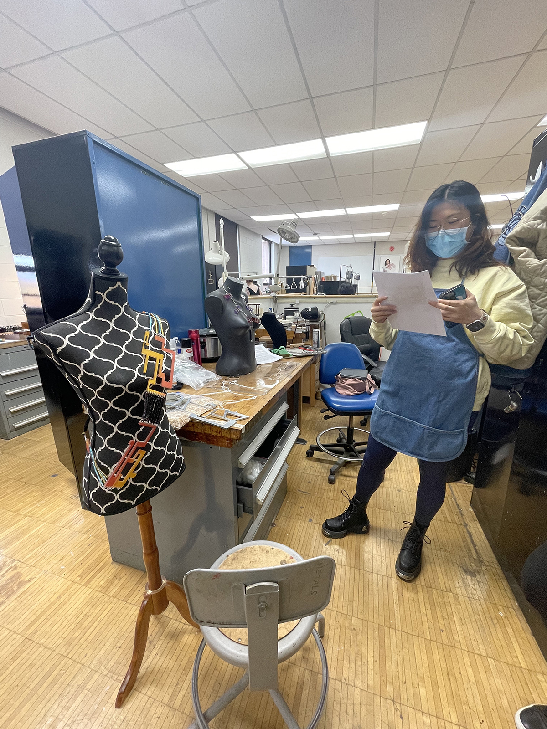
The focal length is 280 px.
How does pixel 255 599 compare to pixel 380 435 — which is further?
pixel 380 435

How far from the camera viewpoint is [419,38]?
6.03 feet

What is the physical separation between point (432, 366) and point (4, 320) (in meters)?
3.87

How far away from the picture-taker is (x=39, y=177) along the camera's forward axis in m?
1.11

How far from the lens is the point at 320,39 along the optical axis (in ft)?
6.06

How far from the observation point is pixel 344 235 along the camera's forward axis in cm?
784

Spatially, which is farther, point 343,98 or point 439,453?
point 343,98

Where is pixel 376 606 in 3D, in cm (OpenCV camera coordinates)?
(40, 95, 110)

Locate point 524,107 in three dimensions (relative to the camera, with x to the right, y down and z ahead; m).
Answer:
(2.24, -2.30, 2.52)

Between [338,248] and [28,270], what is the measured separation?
918cm

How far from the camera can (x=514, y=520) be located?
1.15 meters

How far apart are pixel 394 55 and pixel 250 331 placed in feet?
7.64

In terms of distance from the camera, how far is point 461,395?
101 cm

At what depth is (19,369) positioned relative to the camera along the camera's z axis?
2.51 metres

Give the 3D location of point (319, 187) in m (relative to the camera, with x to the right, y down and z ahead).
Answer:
(0.72, -2.74, 4.37)

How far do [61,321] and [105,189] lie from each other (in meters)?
0.79

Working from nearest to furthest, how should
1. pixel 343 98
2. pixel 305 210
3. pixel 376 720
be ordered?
pixel 376 720 < pixel 343 98 < pixel 305 210

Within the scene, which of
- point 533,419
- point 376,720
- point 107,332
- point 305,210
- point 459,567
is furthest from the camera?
point 305,210

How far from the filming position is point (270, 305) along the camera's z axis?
410 cm

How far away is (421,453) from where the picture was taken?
3.60 feet

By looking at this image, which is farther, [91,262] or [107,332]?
[91,262]

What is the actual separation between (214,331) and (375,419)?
2.89 feet

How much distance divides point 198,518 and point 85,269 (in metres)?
1.08
